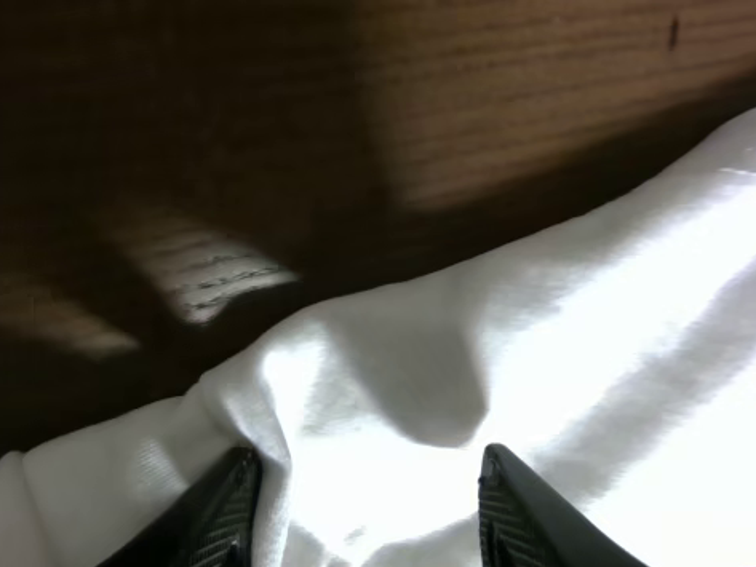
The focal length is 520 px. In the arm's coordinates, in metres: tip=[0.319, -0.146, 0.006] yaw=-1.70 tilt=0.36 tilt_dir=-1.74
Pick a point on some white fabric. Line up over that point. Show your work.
White fabric: at (636, 345)
Spot straight below the gripper: (348, 460)
Error right in the picture ≈ 0.068 m
Error up in the picture ≈ 0.011 m
Picture right, in the arm's axes = (cos(yaw), sin(yaw)) = (cos(-1.70), sin(-1.70)) = (-0.129, -0.992)
Picture up, in the arm's axes = (-sin(yaw), cos(yaw)) = (0.992, -0.129)
Move = error right × picture right + error up × picture up = 0.068 × (-0.129, -0.992) + 0.011 × (0.992, -0.129) = (0.002, -0.069) m
Target = tip + move = (0.319, -0.146) + (0.002, -0.069) = (0.321, -0.215) m
Distance to move = √(0.002² + (-0.069)²) = 0.069 m
Lined up before moving (within 0.02 m)? 0.069 ≥ 0.02, so no
